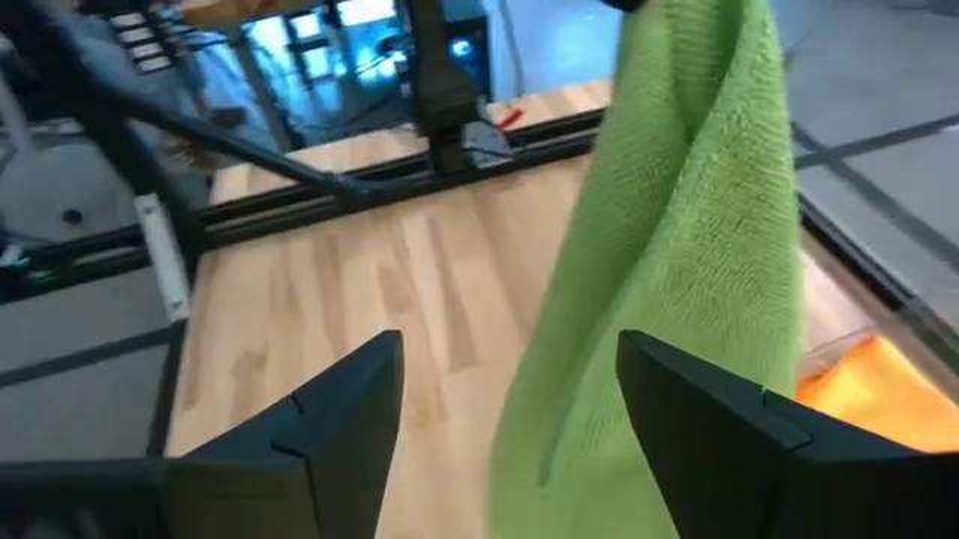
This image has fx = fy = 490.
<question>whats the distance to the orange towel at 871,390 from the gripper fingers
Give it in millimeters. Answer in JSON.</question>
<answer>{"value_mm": 410}</answer>
